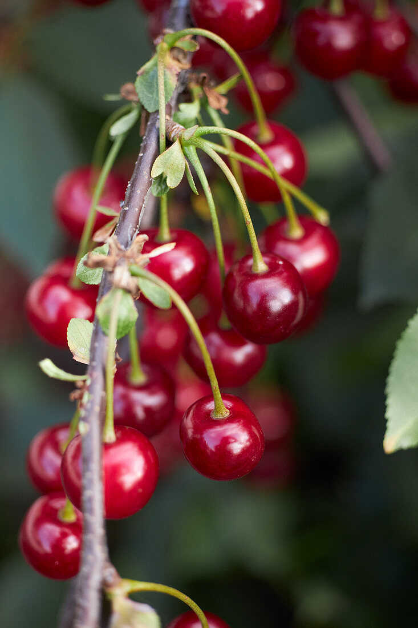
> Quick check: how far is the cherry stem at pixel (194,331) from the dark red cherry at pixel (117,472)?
roughly 3.4 cm
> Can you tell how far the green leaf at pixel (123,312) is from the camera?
roughly 17.4 cm
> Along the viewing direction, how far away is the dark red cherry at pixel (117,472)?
roughly 18.7 cm
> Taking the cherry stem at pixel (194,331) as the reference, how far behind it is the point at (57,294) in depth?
roughly 6.2 cm
